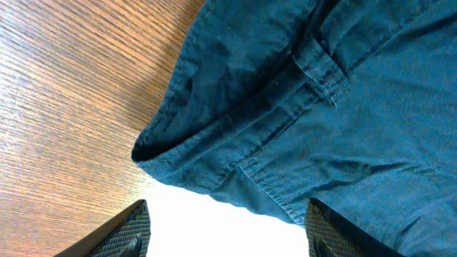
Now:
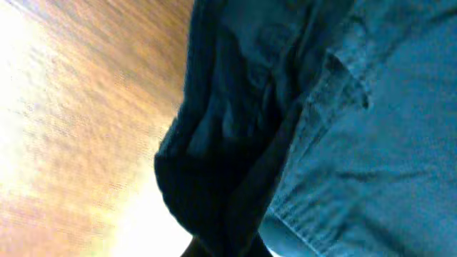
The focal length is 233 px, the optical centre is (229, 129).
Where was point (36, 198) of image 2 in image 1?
[65, 203]
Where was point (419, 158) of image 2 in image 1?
[397, 159]
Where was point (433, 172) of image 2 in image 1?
[409, 170]
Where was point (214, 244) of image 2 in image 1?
on the gripper
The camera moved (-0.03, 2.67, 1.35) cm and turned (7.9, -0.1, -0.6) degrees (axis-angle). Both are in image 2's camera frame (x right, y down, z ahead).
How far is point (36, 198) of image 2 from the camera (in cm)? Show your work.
Match in image 1: (65, 203)
Lens distortion: small
Without the rotation = (65, 203) rotated by (-7.9, 0.1, 0.6) degrees = (56, 238)
Disparity in y = 238 − 198 = 40 px
Pixels from centre = 238 − 129 = 109 px
Depth = (focal length × move down − pixels from centre × move ahead) / disparity = (233 × 2.67 − 109 × 1.35) / 40 = (622.11 − 147.15) / 40 = 474.96 / 40 = 11.9 cm
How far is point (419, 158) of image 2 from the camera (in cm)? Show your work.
Match in image 1: (397, 159)
Lens distortion: small
Without the rotation = (397, 159) rotated by (-7.9, 0.1, 0.6) degrees = (402, 194)
Disparity in y = 194 − 158 = 36 px
Pixels from centre = 194 − 129 = 65 px
Depth = (focal length × move down − pixels from centre × move ahead) / disparity = (233 × 2.67 − 65 × 1.35) / 36 = (622.11 − 87.75) / 36 = 534.36 / 36 = 14.8 cm
